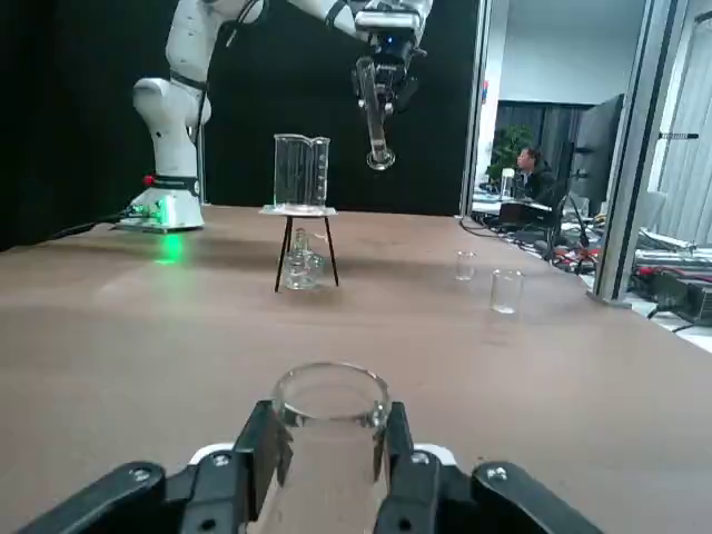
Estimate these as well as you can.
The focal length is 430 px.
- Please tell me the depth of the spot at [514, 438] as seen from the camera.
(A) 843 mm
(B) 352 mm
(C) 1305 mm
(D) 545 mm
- B
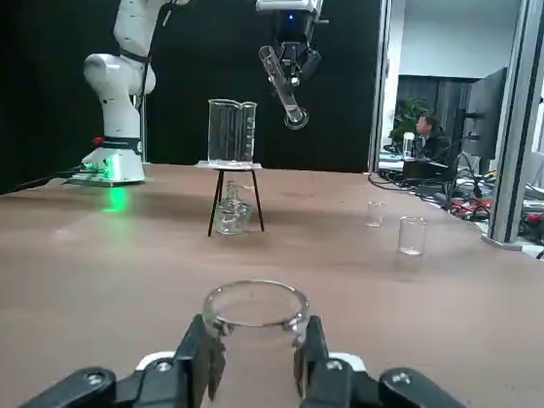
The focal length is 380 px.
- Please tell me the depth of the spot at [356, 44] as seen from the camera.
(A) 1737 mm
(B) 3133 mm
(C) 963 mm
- A
